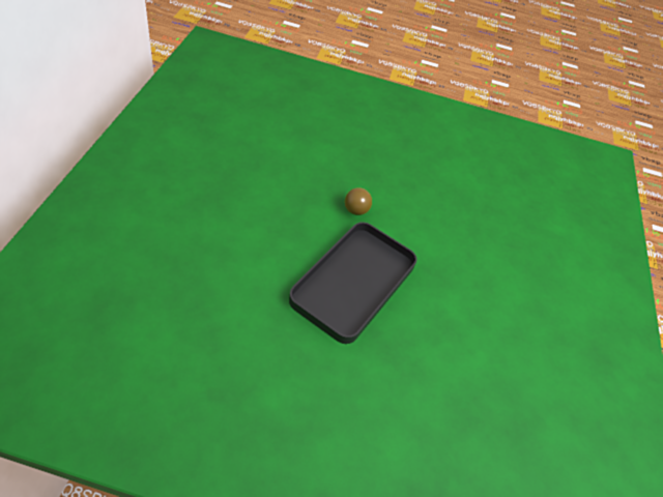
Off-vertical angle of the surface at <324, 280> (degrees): 90 deg
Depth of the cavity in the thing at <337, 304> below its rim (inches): 0.6 in
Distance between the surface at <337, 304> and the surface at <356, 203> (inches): 6.2 in
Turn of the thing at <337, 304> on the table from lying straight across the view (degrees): 54 deg
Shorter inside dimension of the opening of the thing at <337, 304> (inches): 3.8 in
